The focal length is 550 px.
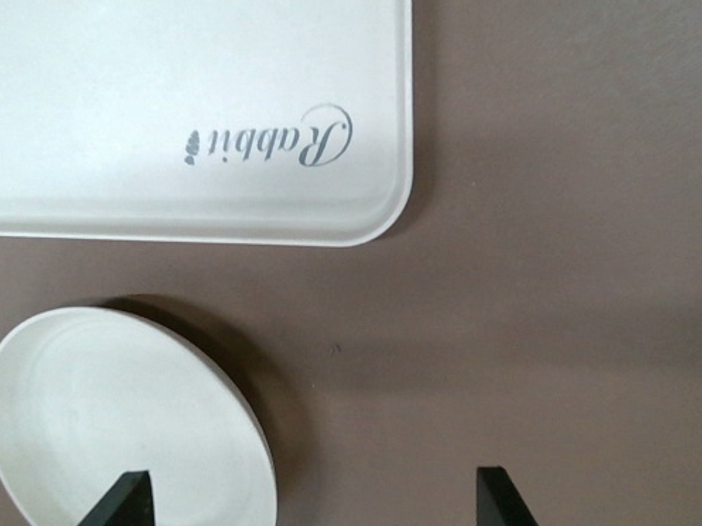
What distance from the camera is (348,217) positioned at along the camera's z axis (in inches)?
10.04

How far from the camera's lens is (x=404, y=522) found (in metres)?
0.298

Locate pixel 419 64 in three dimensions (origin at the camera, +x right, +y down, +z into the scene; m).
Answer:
(0.029, -0.084, 0.232)

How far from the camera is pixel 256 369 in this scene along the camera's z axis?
29.8 centimetres

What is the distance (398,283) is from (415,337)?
2.8 cm

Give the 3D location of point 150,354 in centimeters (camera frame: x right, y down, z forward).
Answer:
(-11.5, 5.2, 31.2)

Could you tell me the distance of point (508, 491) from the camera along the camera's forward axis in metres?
0.129

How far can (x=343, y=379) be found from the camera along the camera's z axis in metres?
0.284

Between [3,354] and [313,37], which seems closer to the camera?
[313,37]

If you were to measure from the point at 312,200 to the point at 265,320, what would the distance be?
0.072 m

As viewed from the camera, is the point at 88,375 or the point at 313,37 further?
the point at 88,375

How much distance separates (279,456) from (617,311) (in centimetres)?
19.5

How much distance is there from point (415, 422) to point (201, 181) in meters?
0.163

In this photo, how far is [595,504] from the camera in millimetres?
263

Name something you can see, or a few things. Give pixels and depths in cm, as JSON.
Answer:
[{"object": "tray", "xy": [152, 95], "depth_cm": 26.8}]

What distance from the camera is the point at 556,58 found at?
21.7 centimetres

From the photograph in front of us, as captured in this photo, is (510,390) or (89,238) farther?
(89,238)

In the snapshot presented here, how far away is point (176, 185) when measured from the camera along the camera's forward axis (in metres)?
0.278
